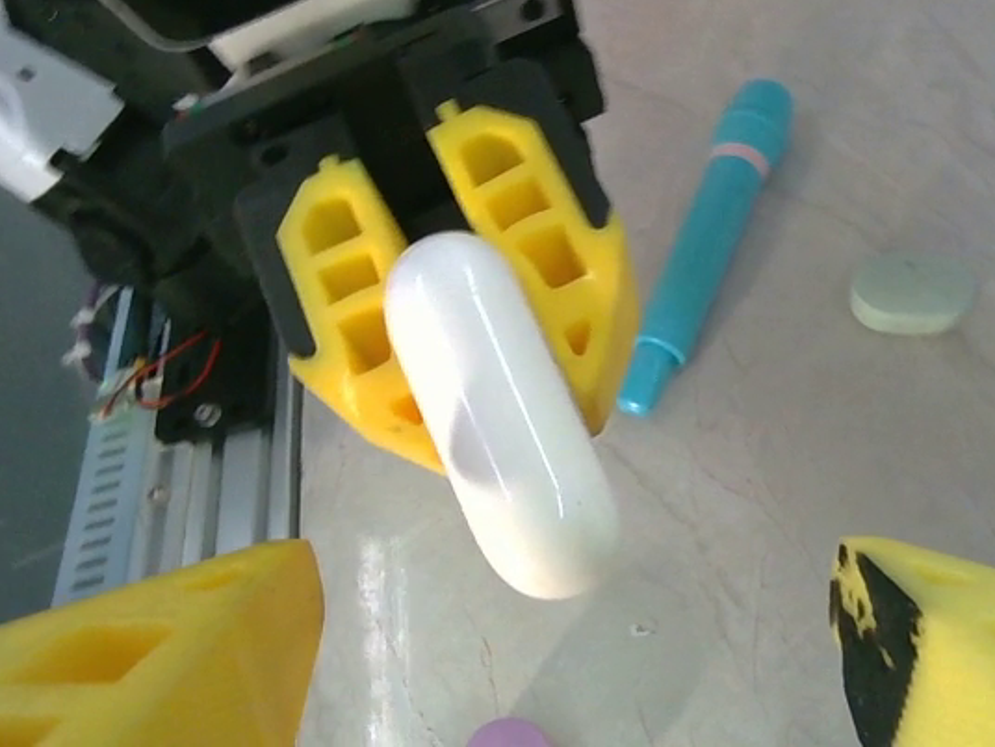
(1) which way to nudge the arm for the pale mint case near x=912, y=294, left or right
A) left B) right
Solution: B
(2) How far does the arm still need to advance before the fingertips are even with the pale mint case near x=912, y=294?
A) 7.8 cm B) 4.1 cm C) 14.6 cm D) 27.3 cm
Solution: D
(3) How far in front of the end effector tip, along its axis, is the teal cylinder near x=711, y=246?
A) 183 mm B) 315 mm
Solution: B
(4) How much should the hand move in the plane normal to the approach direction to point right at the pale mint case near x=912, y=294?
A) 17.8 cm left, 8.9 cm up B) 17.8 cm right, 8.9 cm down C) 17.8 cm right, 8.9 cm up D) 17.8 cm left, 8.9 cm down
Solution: B
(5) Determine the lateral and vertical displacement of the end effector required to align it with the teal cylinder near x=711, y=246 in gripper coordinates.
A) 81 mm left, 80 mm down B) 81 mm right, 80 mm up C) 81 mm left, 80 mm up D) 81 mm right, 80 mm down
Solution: D
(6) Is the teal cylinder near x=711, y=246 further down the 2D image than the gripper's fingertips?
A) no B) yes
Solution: A
